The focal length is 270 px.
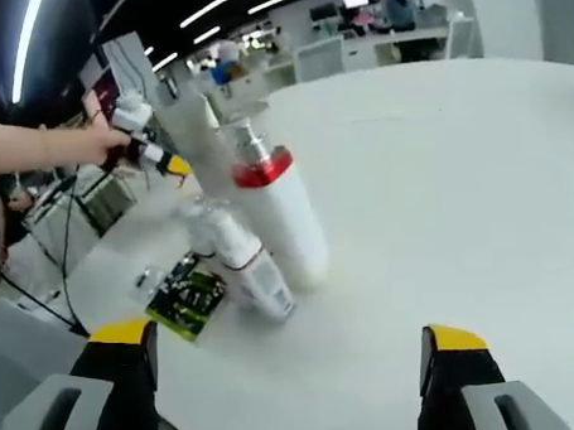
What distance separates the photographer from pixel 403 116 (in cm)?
46.6

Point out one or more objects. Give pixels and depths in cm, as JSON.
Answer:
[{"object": "tall white bottle", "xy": [287, 220], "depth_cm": 19.1}, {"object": "dark green packet", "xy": [186, 295], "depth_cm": 28.7}, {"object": "smaller white bottle", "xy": [249, 257], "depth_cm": 17.7}]

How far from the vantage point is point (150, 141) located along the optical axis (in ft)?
1.329

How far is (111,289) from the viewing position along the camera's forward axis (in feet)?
1.167

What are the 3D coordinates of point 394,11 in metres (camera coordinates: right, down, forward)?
(1.655, -3.028, 2.897)

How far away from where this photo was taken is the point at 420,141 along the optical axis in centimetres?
37.1

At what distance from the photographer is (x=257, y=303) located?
203 millimetres

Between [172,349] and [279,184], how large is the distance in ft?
0.669

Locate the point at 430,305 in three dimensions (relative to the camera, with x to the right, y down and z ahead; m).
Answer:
(0.115, 0.074, 0.182)

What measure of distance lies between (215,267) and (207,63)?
5446 millimetres

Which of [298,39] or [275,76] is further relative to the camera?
[298,39]

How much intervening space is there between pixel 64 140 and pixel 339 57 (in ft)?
6.291

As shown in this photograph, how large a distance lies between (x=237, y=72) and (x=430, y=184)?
9.910 ft

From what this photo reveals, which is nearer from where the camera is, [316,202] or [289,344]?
[289,344]

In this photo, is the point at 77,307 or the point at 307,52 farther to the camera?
the point at 307,52

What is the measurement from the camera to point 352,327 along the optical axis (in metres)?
0.197

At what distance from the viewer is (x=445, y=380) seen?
5.6 centimetres

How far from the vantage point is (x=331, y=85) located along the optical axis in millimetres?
869
